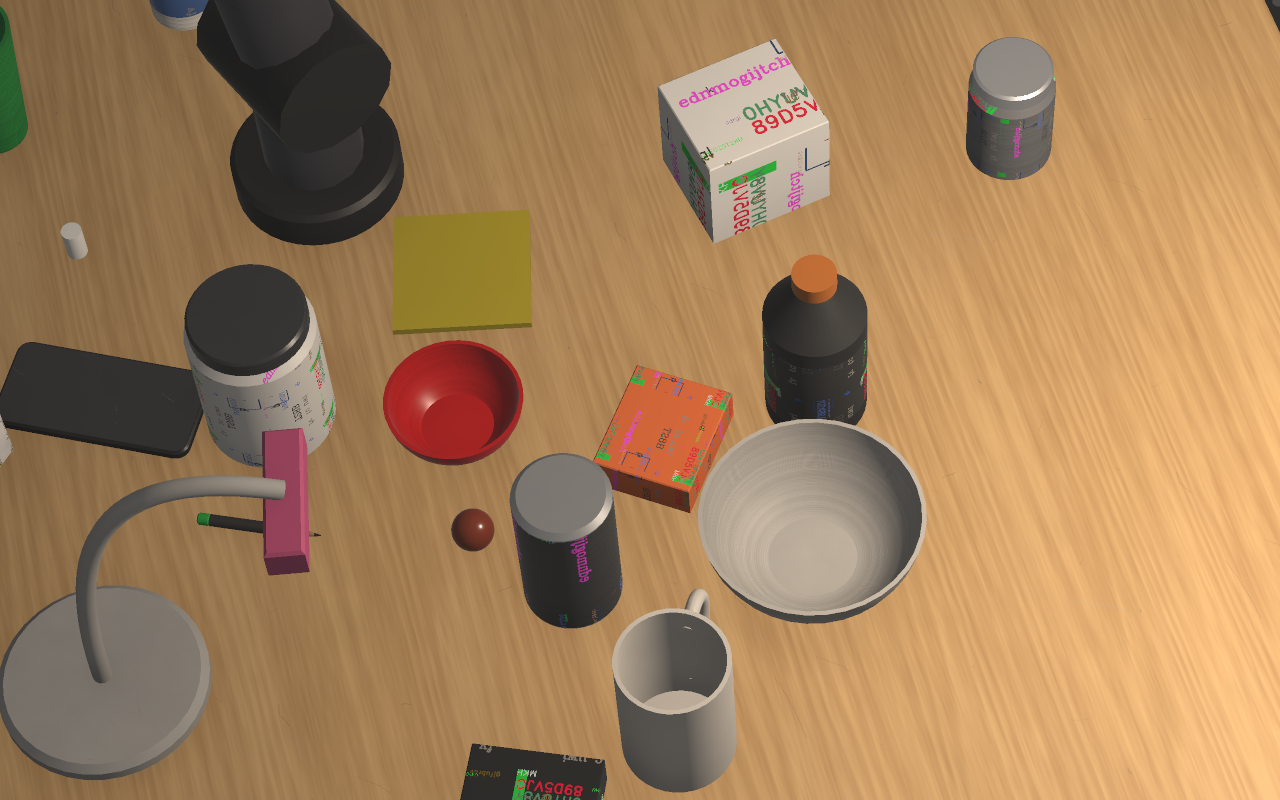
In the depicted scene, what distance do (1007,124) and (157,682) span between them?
69.9cm

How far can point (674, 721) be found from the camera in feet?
7.037

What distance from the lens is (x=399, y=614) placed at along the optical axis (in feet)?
7.576

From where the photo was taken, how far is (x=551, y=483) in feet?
7.267

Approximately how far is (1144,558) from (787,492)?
0.241 meters

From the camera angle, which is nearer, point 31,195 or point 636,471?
point 636,471

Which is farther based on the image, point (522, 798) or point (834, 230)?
point (834, 230)

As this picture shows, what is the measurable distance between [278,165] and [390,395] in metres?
0.200

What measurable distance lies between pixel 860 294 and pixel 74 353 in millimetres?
557

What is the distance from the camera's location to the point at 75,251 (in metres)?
2.471

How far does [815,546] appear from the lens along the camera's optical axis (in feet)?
7.600

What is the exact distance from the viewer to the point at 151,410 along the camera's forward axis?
2.397m

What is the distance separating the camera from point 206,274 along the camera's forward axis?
2.467 metres

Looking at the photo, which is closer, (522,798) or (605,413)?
(522,798)

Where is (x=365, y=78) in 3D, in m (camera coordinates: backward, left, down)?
(-2.368, 0.187, -0.219)

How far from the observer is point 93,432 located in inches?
94.07

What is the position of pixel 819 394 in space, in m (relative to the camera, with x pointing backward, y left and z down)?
(-2.315, -0.120, -0.004)

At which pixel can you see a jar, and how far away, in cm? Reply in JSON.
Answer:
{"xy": [1010, 108], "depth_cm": 240.2}
